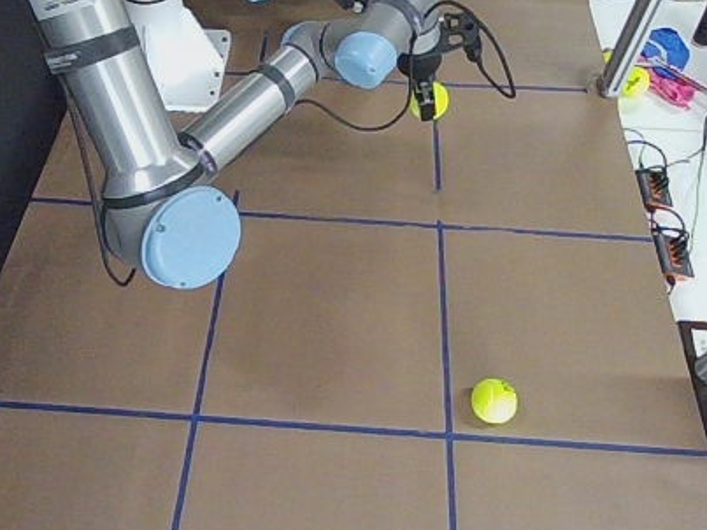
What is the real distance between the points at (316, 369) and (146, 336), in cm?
29.6
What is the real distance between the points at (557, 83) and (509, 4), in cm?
29.4
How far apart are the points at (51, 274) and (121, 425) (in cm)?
32.6
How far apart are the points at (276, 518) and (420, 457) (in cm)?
23.3
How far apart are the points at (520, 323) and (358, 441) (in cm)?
35.2
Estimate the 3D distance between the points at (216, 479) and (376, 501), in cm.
24.0
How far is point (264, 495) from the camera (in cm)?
95.7
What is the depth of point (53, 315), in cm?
112.6
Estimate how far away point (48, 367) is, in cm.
107.3
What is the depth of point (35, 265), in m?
1.183
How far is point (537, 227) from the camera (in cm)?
123.7
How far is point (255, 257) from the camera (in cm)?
119.8
